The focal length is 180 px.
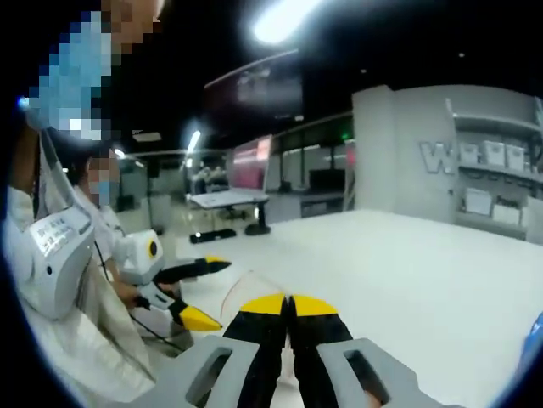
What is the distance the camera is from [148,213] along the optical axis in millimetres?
2896

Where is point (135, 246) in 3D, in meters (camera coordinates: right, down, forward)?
(-0.201, 0.047, 0.181)

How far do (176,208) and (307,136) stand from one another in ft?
11.240

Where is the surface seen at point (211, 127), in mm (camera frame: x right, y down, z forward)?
(-371, -435, 814)

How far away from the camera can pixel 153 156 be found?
2952mm

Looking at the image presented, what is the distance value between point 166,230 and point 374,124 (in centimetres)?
436.1

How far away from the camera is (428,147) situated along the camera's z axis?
1.888 metres

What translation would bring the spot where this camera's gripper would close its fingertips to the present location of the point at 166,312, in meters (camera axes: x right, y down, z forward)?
(-0.156, 0.070, 0.036)

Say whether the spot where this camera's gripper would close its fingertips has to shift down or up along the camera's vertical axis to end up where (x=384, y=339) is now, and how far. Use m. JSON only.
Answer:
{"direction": "down", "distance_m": 0.120}

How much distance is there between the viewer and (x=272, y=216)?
2691 millimetres

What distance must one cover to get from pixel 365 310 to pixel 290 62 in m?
0.861

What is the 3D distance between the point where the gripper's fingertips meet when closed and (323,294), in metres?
0.209

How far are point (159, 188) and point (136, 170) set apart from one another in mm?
692

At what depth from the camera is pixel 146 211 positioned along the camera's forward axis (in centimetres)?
287.3

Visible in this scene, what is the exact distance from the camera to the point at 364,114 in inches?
98.40

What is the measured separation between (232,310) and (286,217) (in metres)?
2.286

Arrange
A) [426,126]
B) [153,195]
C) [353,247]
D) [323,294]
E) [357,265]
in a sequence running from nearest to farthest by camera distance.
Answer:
[323,294]
[357,265]
[353,247]
[426,126]
[153,195]

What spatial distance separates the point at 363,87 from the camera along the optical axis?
7.814 feet

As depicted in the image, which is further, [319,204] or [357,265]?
[319,204]

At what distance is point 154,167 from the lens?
2996 mm

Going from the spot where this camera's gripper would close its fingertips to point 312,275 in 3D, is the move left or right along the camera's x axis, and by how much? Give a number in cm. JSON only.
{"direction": "right", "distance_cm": 5.3}

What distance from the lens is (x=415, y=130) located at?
2012mm

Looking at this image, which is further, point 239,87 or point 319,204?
point 319,204

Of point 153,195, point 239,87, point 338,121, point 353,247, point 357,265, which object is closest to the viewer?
point 357,265

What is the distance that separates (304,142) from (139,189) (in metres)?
3.900

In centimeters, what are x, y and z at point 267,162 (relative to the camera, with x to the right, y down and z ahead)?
(-6.1, -19.3, 69.5)

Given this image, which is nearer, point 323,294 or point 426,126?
point 323,294
